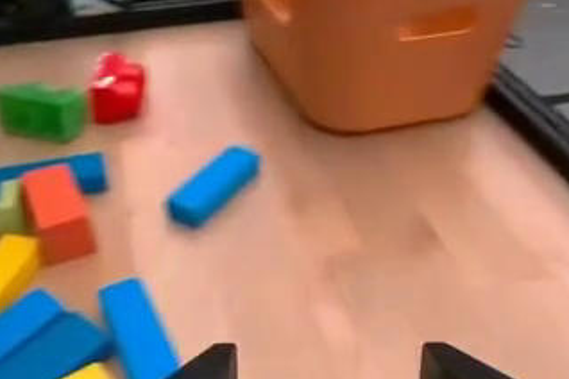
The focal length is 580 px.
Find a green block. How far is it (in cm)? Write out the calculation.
Location: (42, 111)
Edge pixels: (34, 136), (42, 87)
Size in pixels = √((42 − 34)² + (136 − 87)²) = 50 px
Real size ≈ 3.8 cm
Depth = focal length × real size / size in pixels = 580 × 3.8 / 50 = 44.1 cm
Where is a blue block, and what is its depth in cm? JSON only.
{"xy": [224, 176], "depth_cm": 38.8}
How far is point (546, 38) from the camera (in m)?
2.493
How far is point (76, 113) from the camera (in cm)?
44.6
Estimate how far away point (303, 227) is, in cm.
37.1
